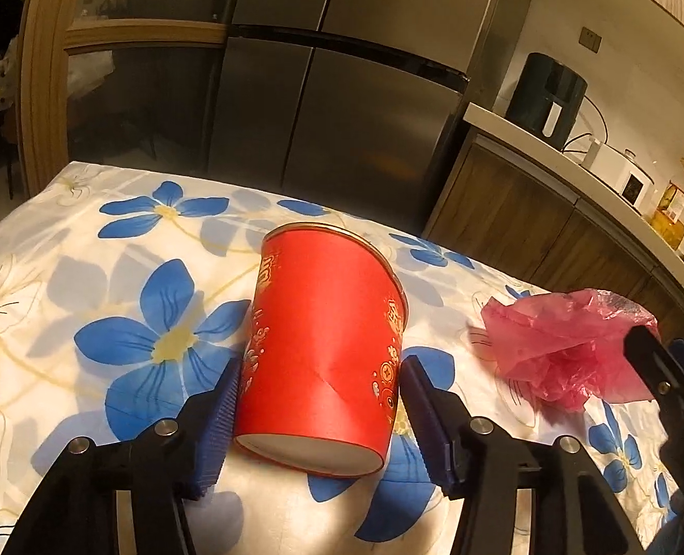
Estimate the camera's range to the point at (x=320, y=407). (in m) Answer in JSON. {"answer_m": 0.083}
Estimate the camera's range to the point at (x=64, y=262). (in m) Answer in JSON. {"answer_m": 0.136}
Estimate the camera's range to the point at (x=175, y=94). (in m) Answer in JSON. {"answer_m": 0.793}
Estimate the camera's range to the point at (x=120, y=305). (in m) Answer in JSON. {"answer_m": 0.132}
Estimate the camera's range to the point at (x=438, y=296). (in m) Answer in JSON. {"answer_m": 0.225}
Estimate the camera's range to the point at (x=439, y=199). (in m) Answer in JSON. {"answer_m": 0.775}
